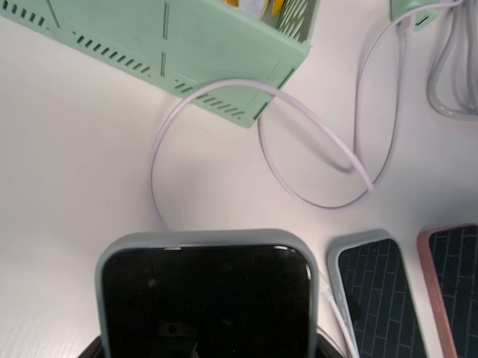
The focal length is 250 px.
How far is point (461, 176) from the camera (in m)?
0.268
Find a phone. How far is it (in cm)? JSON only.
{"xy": [208, 299], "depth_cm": 7.6}
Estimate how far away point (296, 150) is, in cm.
22.8
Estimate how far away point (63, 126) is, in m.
0.187
